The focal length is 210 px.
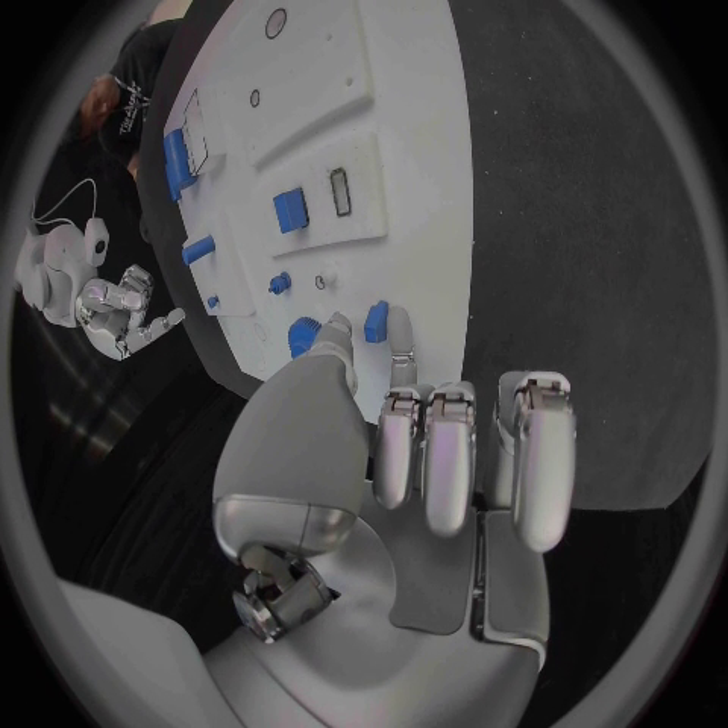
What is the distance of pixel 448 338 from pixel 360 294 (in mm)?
73

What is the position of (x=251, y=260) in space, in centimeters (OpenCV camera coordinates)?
(-13.0, -9.1, 19.4)

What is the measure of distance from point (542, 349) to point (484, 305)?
52mm

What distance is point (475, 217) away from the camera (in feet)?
0.326

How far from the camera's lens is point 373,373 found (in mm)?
197

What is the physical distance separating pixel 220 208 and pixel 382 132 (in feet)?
0.662

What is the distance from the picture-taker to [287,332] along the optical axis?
0.755 ft

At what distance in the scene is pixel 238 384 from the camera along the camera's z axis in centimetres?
43.4

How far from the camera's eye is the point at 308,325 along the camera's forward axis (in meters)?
0.194

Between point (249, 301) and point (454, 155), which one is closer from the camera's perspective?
point (454, 155)

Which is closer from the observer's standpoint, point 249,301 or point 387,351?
point 387,351

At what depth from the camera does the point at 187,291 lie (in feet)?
1.117

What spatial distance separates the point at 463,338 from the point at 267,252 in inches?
7.05

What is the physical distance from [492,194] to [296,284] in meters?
0.169

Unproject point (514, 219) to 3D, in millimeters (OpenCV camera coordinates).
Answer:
(84, -66, 89)

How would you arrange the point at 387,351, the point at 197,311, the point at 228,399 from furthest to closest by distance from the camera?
the point at 228,399, the point at 197,311, the point at 387,351

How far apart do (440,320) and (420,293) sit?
21 mm

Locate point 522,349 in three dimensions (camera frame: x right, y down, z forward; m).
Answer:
(0.110, -0.007, 0.122)

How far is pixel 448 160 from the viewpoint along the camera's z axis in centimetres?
8.7

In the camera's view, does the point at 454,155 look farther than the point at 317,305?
No

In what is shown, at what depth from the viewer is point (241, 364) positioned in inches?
13.96

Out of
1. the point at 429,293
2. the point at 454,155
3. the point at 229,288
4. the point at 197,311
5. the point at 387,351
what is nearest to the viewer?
the point at 454,155

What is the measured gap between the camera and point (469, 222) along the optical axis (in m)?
0.100
